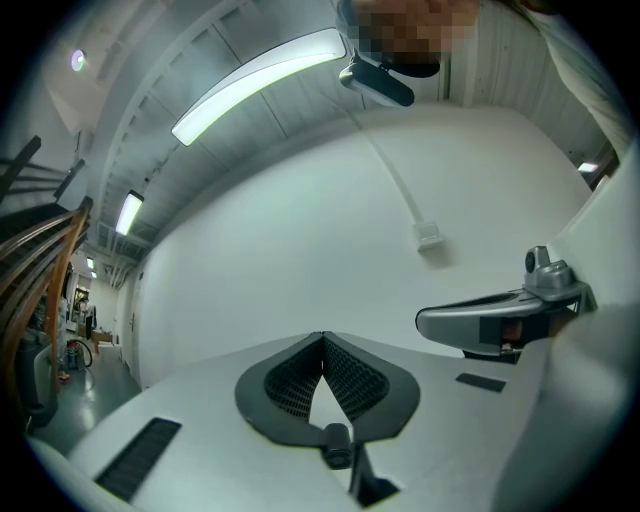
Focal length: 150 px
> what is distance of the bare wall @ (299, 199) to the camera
approx. 74.4 centimetres
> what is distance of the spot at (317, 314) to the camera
approx. 51.4 centimetres
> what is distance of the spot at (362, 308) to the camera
approx. 47.1 centimetres
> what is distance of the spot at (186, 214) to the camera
approx. 133.1 centimetres
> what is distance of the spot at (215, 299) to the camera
approx. 71.4 centimetres
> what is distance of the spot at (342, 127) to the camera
approx. 89.1 centimetres
